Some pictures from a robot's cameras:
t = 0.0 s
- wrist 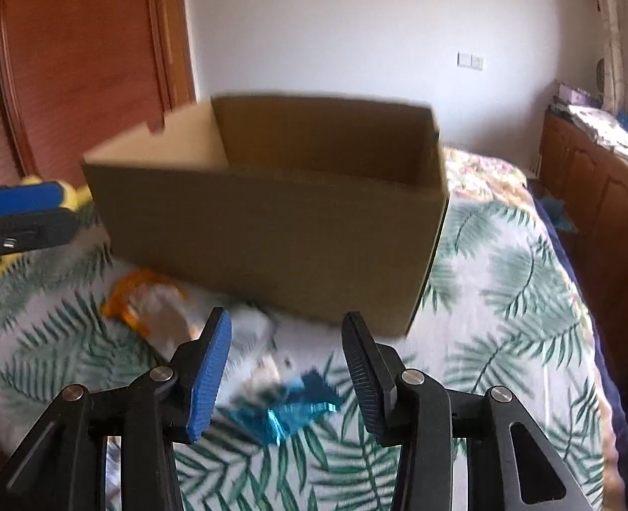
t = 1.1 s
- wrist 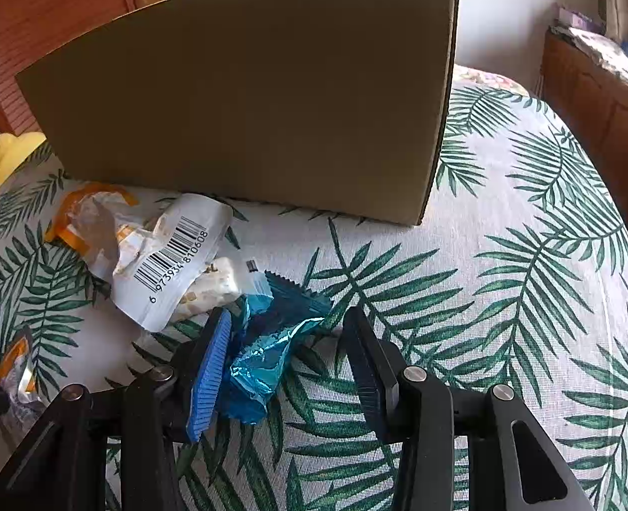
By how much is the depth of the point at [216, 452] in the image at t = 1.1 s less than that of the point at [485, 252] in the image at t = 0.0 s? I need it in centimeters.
20.1cm.

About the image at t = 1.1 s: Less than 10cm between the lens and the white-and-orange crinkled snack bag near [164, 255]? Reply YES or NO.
NO.

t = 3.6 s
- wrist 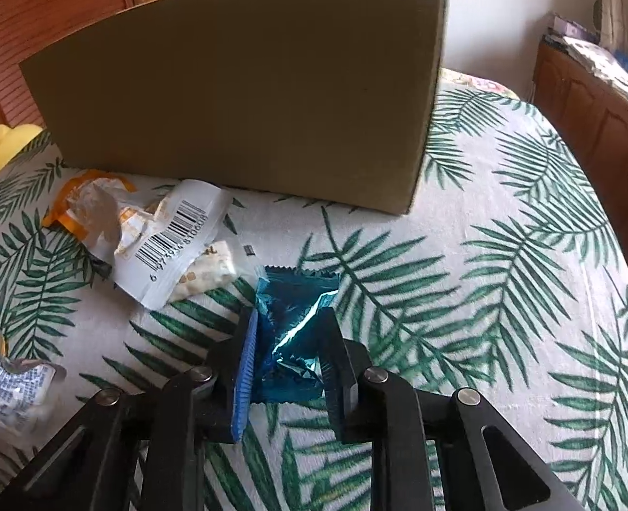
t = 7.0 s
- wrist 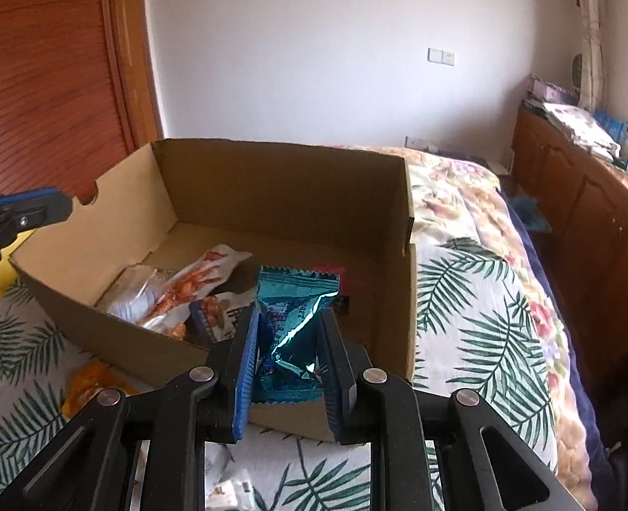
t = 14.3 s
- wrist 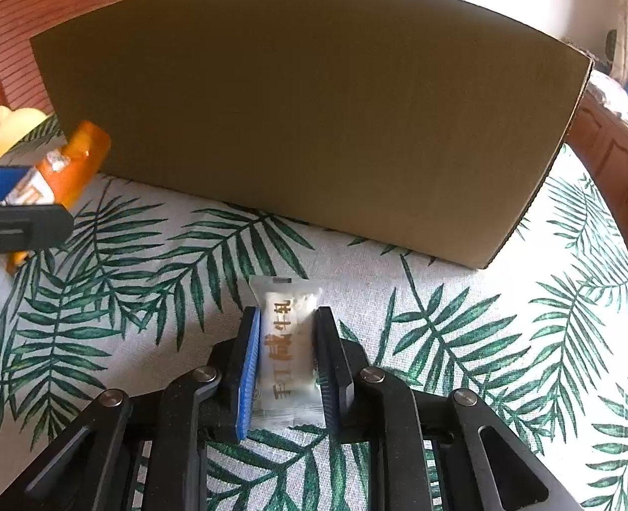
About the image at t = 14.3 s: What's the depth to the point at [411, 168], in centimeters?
12.0cm.

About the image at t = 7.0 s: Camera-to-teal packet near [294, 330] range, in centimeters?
11.3cm.

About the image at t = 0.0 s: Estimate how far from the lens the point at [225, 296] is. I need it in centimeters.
25.8cm.

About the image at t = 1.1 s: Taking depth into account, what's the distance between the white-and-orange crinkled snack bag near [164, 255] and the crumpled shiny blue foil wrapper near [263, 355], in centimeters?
6.5cm.

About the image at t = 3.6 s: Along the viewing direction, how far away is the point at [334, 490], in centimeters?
8.9cm.

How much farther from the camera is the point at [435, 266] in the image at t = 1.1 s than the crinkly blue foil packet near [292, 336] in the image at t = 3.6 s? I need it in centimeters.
3.2cm.

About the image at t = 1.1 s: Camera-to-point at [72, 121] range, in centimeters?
15.4cm.

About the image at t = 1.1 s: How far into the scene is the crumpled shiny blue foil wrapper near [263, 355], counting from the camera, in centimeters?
11.0cm.

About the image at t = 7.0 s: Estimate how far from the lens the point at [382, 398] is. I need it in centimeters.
7.2cm.

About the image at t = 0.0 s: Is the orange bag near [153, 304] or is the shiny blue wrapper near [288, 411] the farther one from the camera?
The orange bag.

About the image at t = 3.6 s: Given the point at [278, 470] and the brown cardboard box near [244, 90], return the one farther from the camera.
The brown cardboard box near [244, 90].

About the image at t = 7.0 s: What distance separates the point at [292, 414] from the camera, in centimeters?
16.7cm.

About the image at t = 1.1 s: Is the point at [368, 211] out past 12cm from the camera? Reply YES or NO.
YES.

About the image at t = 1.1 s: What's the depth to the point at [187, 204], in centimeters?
14.1cm.

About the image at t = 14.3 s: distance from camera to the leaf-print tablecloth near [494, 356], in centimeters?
12.4cm.

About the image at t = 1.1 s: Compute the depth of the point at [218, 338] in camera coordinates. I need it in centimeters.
10.0cm.

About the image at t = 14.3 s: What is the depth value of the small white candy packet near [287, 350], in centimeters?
10.8cm.

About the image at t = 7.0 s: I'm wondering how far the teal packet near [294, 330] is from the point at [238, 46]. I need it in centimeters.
205.6cm.

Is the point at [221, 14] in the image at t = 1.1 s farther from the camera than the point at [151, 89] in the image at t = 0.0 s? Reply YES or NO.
NO.

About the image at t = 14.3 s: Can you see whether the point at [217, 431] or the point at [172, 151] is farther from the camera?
The point at [172, 151].

